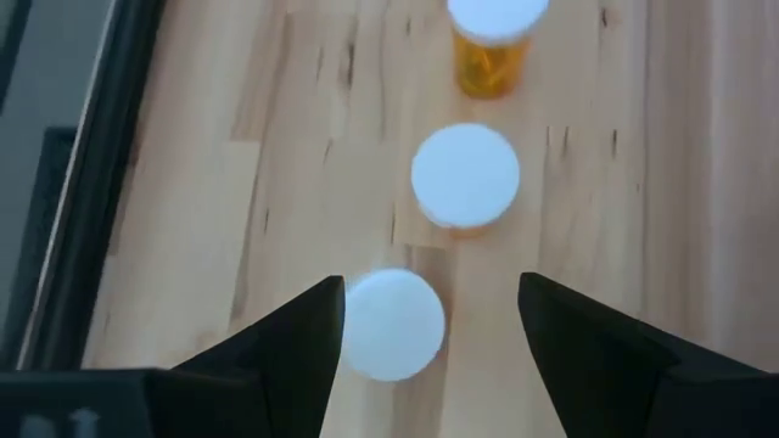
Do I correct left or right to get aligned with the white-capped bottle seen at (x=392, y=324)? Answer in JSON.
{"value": "left"}
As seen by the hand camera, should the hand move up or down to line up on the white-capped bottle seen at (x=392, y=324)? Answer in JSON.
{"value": "down"}
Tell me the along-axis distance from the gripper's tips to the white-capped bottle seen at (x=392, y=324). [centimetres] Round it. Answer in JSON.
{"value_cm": 4}
